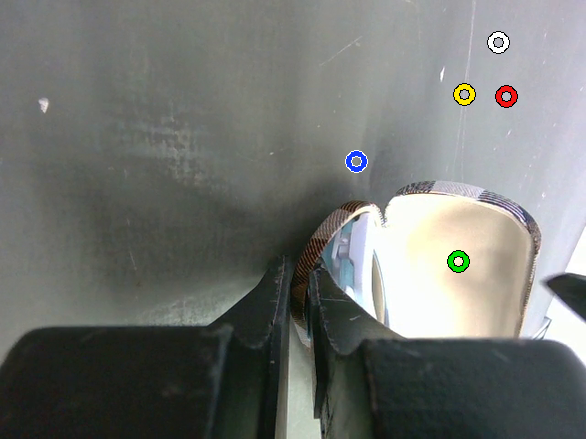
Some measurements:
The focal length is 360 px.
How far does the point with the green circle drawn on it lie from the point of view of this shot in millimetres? 159 mm
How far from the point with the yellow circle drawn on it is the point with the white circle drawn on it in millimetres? 39 mm
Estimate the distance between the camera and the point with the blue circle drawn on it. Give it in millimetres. 159 mm
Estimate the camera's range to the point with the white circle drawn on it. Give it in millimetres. 203 mm
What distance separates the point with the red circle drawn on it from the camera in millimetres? 234 mm
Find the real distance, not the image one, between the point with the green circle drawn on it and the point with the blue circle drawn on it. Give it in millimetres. 64 mm
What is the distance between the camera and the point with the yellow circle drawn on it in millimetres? 199 mm
